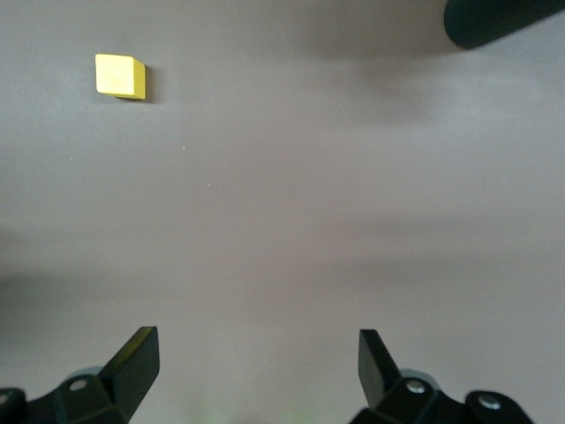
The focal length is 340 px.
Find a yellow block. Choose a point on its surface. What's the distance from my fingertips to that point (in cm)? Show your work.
Where the fingertips would meet: pixel (262, 337), depth ≈ 16.4 cm
Yellow block: pixel (120, 74), depth ≈ 45.3 cm
Forward = object depth − fingertip depth = 45.3 − 16.4 = 28.9 cm
Right of the fingertips ≈ -20.9 cm
Down from the fingertips ≈ -24.5 cm
Straight-line distance = √(forward² + right² + down²) = √(28.9² + (-20.9)² + (-24.5)²) = 43.3 cm
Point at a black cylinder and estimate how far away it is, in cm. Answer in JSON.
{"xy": [475, 22], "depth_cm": 44.8}
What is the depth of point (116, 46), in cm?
49.6
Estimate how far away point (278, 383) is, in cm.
62.6
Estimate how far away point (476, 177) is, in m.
0.570
